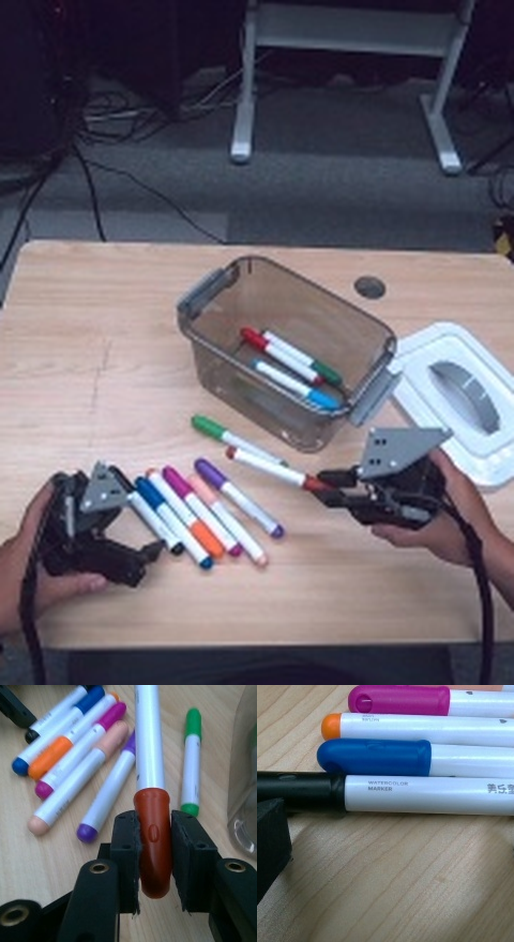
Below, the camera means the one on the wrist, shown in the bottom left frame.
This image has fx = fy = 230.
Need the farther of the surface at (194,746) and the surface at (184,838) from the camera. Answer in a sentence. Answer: The surface at (194,746) lies farther out.
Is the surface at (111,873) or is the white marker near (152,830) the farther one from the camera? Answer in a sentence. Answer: That's the white marker near (152,830).
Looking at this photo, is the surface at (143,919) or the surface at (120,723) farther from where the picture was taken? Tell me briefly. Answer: The surface at (120,723), I'd say.
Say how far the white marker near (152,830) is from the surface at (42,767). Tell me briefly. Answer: Around 0.132 m, point to point.
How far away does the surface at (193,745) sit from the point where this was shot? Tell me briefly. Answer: 0.215 m.
